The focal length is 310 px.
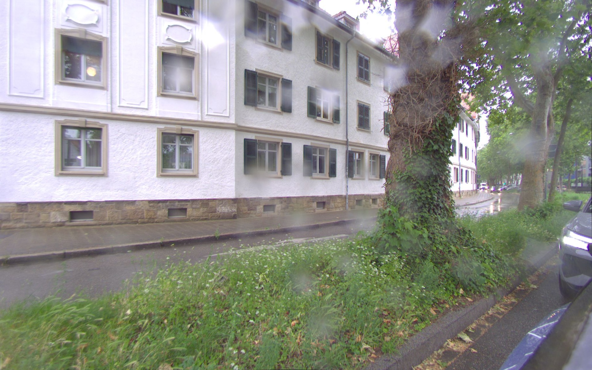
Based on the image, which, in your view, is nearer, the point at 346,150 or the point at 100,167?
the point at 100,167

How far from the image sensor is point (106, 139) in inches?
430

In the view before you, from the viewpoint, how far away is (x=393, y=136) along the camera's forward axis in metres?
5.08

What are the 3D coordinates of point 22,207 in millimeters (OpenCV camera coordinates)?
(-8681, 792, 9874)

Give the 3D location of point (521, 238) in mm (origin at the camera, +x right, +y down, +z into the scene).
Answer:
(4190, 1010, 5594)

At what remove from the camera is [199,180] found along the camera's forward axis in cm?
1227

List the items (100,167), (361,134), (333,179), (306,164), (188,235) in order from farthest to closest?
(361,134) → (333,179) → (306,164) → (100,167) → (188,235)

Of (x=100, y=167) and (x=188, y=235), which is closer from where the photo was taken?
(x=188, y=235)

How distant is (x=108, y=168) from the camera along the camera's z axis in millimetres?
10969

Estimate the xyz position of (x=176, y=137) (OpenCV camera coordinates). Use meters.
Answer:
(-4.55, -1.67, 12.07)

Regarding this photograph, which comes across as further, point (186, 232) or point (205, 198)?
point (205, 198)

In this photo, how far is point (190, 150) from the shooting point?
12622mm

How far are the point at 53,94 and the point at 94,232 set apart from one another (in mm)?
4824

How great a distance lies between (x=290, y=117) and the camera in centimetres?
1489

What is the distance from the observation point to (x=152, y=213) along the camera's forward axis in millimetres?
11435

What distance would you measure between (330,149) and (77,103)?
11339 millimetres

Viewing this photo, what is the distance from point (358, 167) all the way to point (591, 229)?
16.0 meters

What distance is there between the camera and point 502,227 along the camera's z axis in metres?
7.29

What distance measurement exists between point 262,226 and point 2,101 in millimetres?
9168

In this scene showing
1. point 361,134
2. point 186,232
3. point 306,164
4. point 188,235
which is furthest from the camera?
point 361,134

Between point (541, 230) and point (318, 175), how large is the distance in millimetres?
10627

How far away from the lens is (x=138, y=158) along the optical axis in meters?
11.4

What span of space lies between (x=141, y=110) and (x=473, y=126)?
142 ft
